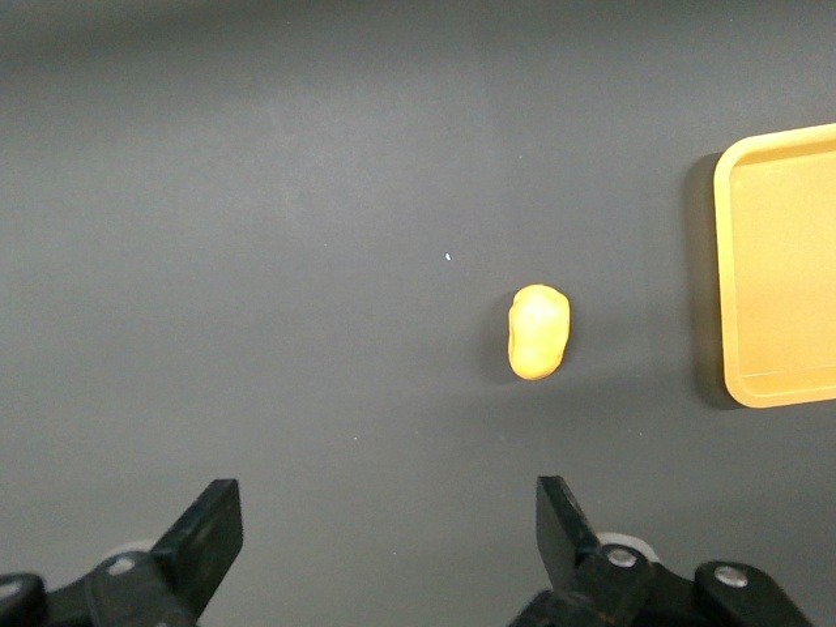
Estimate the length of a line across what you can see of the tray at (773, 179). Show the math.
Physical size: about 26.3 cm
Opposite edges: (775, 133), (775, 405)
Size in the image = 405 - 133 = 272 px
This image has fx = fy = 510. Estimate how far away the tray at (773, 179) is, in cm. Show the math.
Depth = focal length * physical size / size in the image = 510 * 26.3 / 272 = 49.3 cm
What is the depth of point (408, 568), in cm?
58.5
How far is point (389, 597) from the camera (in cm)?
59.2
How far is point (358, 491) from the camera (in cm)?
57.0
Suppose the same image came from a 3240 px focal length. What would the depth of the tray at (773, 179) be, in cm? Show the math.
Depth = focal length * physical size / size in the image = 3240 * 26.3 / 272 = 313.3 cm
